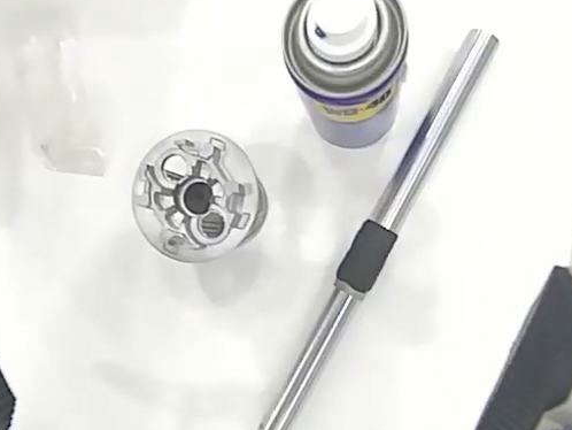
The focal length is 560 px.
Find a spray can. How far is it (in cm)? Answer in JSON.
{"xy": [344, 28], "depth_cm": 17.2}
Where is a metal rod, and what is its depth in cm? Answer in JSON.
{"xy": [394, 205], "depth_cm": 28.0}
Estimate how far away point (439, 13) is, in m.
0.278
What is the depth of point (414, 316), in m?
0.285
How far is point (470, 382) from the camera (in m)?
0.281
